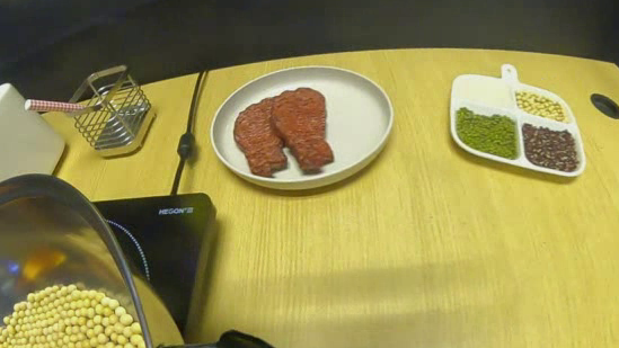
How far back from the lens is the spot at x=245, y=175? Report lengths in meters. Roughly 0.361 m from the viewpoint.
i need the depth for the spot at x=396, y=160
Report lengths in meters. Approximately 0.379 m.
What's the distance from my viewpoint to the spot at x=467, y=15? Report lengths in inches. The camera is 18.9 in from the spot at x=467, y=15.
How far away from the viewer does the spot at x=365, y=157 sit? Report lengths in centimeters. 34.9 cm or so.
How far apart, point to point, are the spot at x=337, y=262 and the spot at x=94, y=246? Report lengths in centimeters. I'd say 20.5 cm.
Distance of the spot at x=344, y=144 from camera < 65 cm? Yes.
